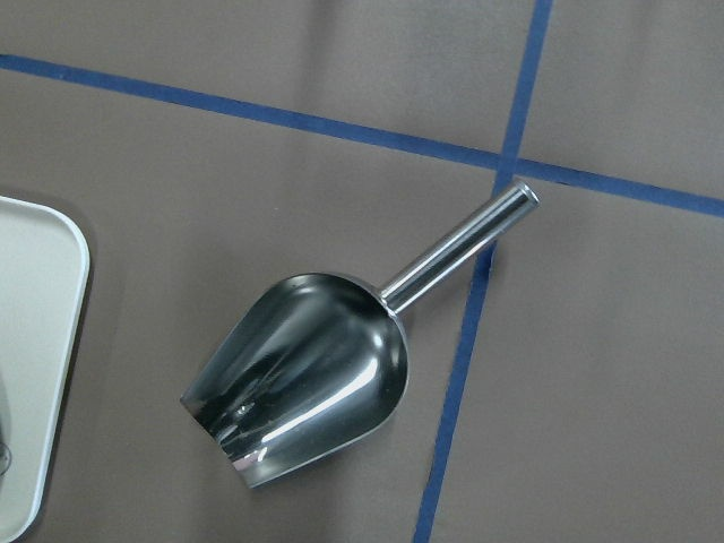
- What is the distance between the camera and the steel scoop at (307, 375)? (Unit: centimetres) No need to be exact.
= 30
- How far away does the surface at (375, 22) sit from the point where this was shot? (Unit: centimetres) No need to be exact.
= 32
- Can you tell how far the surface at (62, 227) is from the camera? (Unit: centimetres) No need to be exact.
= 33
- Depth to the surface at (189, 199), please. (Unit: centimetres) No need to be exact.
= 33
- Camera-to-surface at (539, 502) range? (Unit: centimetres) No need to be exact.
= 32
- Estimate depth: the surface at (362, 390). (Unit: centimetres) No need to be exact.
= 29
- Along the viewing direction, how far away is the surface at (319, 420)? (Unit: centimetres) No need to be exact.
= 30
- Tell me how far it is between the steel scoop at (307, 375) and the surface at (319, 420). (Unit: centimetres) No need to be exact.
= 3
